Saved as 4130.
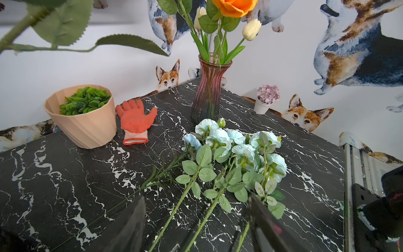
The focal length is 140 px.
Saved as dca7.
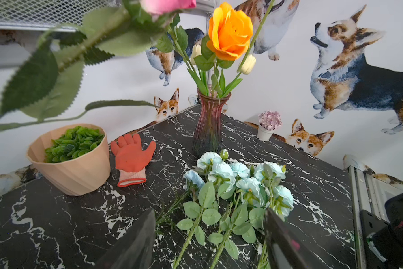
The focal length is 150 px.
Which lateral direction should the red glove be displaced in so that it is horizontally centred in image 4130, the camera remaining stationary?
right
